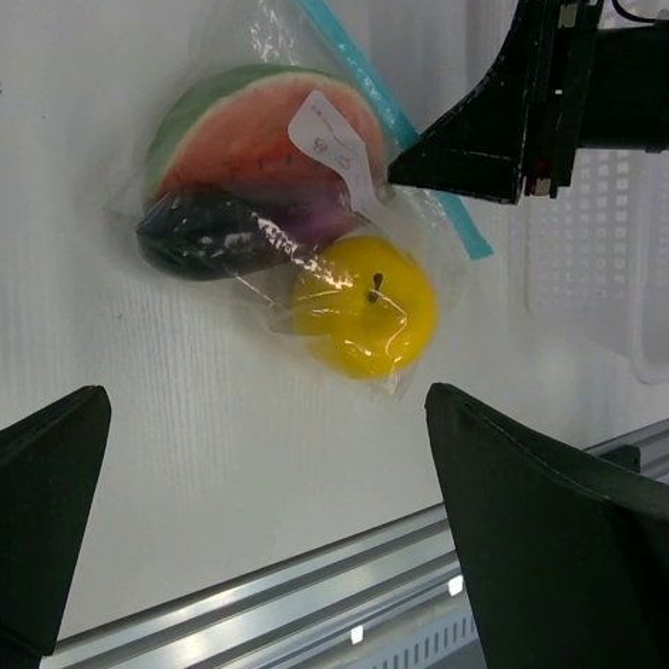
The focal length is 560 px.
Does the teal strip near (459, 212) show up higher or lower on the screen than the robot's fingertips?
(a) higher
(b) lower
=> (a) higher
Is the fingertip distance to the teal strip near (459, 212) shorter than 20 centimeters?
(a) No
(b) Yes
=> (a) No
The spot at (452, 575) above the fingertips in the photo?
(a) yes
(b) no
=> (b) no
